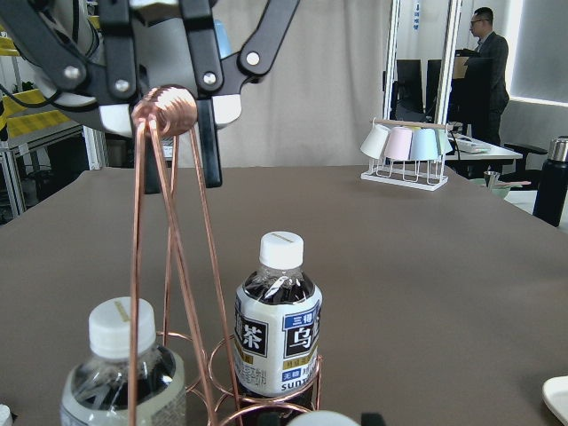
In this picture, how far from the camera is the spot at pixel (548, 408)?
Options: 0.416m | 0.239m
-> 0.416m
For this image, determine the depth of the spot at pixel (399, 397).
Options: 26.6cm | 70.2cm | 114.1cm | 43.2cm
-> 43.2cm
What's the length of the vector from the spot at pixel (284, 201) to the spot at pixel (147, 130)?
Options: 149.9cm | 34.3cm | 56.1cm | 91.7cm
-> 91.7cm
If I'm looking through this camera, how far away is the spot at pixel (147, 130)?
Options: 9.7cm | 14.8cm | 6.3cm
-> 14.8cm
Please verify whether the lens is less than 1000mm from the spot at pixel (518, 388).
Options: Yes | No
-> Yes
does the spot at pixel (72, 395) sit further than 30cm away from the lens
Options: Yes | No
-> No
